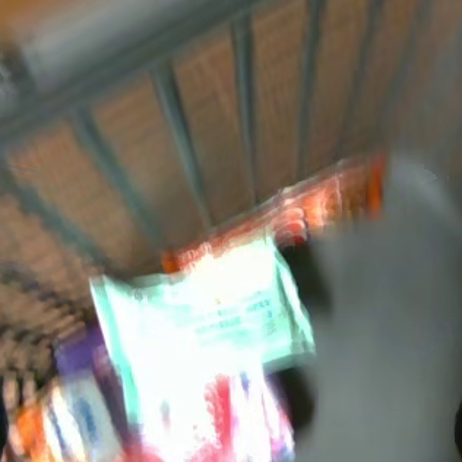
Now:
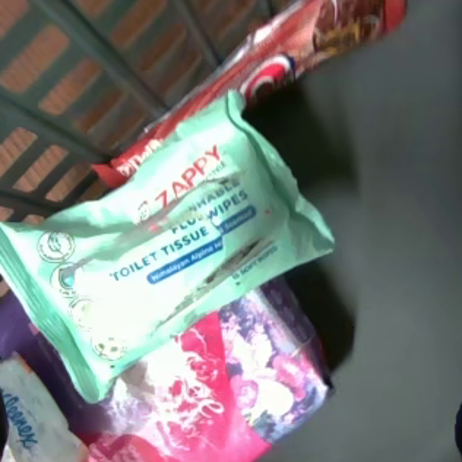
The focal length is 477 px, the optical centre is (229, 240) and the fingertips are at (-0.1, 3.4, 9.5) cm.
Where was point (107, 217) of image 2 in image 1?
[175, 298]
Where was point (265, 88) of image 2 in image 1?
[287, 238]
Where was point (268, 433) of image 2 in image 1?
out of view
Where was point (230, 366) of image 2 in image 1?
[232, 417]
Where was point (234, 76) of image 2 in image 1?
[265, 221]
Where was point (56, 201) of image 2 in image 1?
[128, 269]
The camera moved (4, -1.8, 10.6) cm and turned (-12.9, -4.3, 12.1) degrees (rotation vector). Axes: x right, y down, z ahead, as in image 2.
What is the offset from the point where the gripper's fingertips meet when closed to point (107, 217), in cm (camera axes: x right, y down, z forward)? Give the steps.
Same point in image 1: (175, 298)
Lens distortion: small
Corrected for the turn = (175, 298) rotated by (12.9, 4.3, -12.1) degrees = (213, 197)
Disparity in x = 213 - 107 = 106 px
Pixels from centre = 213 - 229 = -16 px
Depth = (focal length * move right - pixels from centre * move ahead) / disparity = (477 * 4 - (-16) * 10.6) / 106 = (1908 - (-169.6)) / 106 = 2077.6 / 106 = 19.6 cm
Right of the camera = (x - centre x) * depth / focal length = (107 - 229) * 19.6 / 477 = -5.0 cm
Down from the camera = (y - centre y) * depth / focal length = (217 - 240) * 19.6 / 477 = -0.9 cm
From the fingertips = (right, down, depth) - fingertips = (-5.0, -0.9, 19.6) - (-0.1, 3.4, 9.5) = (-4.9, -4.3, 10.1) cm
Between the fingers? no
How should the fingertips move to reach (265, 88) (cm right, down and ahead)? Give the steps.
Same point in image 1: (287, 238)
Lens distortion: small
Corrected for the turn = (287, 238) rotated by (12.9, 4.3, -12.1) degrees = (312, 112)
Disparity in x = 312 - 265 = 47 px
Pixels from centre = 312 - 229 = 83 px
Depth = (focal length * move right - pixels from centre * move ahead) / disparity = (477 * 4 - 83 * 10.6) / 47 = (1908 - 879.8) / 47 = 1028.2 / 47 = 21.9 cm
Right of the camera = (x - centre x) * depth / focal length = (265 - 229) * 21.9 / 477 = 1.7 cm
Down from the camera = (y - centre y) * depth / focal length = (88 - 240) * 21.9 / 477 = -7.0 cm
From the fingertips = (right, down, depth) - fingertips = (1.7, -7.0, 21.9) - (-0.1, 3.4, 9.5) = (1.8, -10.4, 12.4) cm
Between the fingers? no
